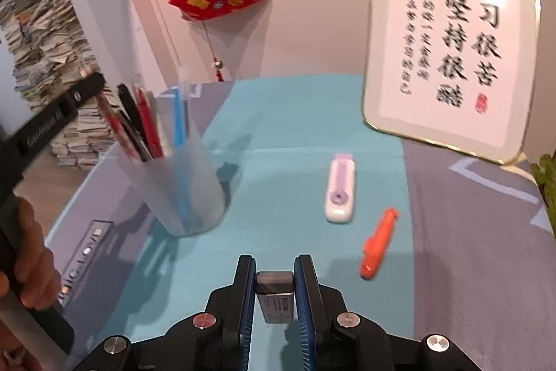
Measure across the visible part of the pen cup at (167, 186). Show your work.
True size ≈ 6.9 cm
Opposite edges: (141, 197), (213, 168)
Size in the image = sqrt((213 - 141)^2 + (197 - 168)^2) = 78 px
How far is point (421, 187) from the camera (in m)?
0.258
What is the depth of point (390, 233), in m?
0.227
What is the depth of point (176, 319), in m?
0.215
